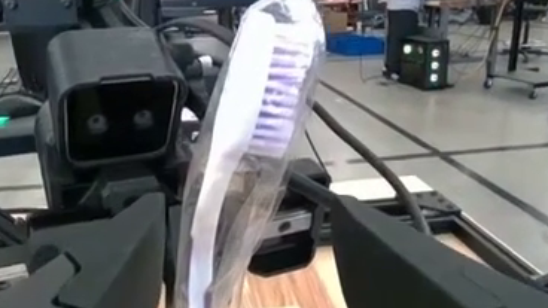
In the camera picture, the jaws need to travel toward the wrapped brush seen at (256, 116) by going up.
